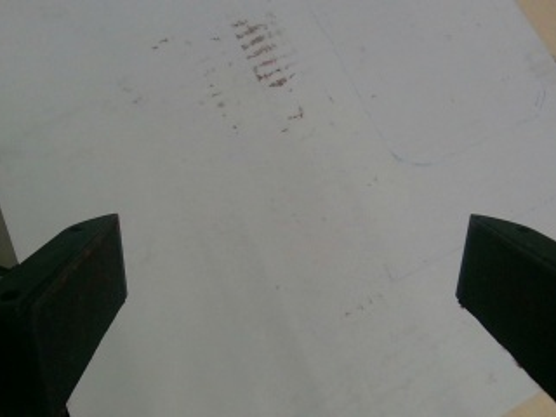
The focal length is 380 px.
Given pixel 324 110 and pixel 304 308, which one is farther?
pixel 324 110

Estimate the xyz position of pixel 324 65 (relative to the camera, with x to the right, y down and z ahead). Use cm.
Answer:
(4.0, -12.7, 33.8)

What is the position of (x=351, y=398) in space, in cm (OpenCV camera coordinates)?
(5.3, 13.8, 27.6)

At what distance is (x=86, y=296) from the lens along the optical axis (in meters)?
0.074

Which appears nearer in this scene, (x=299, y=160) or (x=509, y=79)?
(x=299, y=160)

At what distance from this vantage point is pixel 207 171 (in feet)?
0.976

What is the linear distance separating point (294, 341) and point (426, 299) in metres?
0.111

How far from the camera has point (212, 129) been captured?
30.6 centimetres

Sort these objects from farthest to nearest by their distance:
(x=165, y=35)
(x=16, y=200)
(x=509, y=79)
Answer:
(x=509, y=79) → (x=165, y=35) → (x=16, y=200)

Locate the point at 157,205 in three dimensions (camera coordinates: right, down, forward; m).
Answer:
(-0.093, -0.002, 0.285)

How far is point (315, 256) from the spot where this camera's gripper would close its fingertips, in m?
0.188

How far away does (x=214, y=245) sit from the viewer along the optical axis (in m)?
0.285

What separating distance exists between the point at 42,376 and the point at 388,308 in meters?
0.273

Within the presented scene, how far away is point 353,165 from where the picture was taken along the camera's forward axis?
0.320 metres

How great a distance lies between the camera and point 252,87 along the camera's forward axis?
321mm

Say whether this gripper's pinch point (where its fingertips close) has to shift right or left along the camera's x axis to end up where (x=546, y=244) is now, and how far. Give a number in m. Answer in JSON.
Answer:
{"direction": "right", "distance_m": 0.054}

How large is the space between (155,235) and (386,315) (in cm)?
18.7

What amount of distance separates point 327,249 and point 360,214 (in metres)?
0.041

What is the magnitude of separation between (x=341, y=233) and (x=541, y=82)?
255 millimetres

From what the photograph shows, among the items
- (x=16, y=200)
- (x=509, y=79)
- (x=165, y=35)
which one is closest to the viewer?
(x=16, y=200)

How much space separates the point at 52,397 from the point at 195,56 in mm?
305

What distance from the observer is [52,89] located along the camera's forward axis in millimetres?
290

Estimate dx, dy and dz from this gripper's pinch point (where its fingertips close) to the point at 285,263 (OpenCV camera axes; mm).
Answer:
(4, 34, 179)

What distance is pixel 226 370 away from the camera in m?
0.266

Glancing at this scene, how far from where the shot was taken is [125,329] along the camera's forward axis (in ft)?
0.856

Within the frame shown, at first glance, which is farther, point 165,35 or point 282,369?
point 165,35

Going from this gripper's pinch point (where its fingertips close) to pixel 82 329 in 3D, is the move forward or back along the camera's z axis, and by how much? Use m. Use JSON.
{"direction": "back", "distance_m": 0.040}
